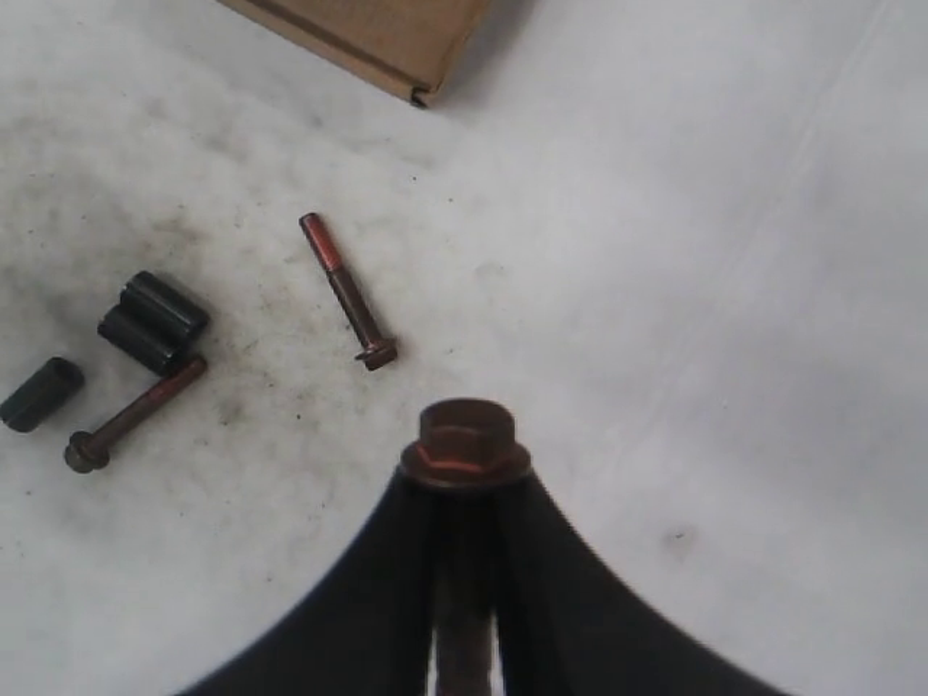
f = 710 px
Depth estimate for the rusty brown hex-flanged metal bolt at pixel 466,450, please. No need to be exact. Don't use digits. eleven centimetres
Determine whether the rusty brown hex-flanged metal bolt at pixel 466,450 is narrower than 3 centimetres. Answer yes or no. yes
